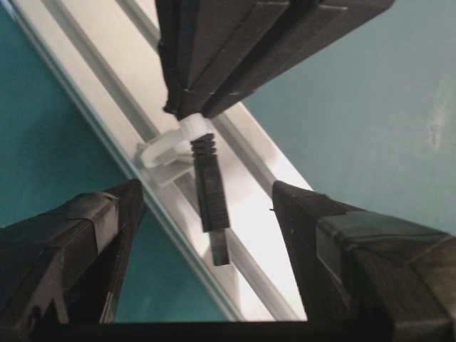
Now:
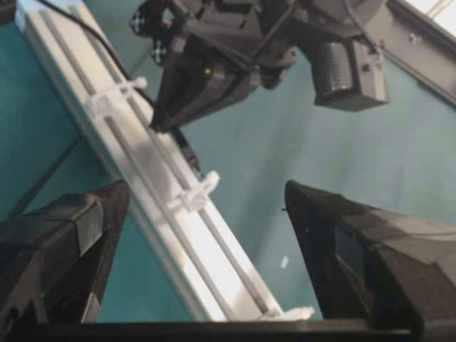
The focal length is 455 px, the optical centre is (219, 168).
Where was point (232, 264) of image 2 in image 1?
out of view
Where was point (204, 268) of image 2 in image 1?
out of view
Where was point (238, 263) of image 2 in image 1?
out of view
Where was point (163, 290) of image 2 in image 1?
out of view
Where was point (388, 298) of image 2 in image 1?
on the gripper
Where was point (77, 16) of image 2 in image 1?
out of view
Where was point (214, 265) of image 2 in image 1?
out of view
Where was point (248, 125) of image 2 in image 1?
[450, 104]
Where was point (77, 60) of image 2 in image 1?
[107, 62]
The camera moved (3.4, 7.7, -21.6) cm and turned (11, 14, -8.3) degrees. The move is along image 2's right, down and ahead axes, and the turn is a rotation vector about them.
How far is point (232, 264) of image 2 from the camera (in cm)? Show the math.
Match in image 1: out of view, so can't triangulate
Depth by eye ≈ 37.8 cm
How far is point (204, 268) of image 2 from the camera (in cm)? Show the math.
Match in image 1: out of view, so can't triangulate
Depth by eye ≈ 36.3 cm
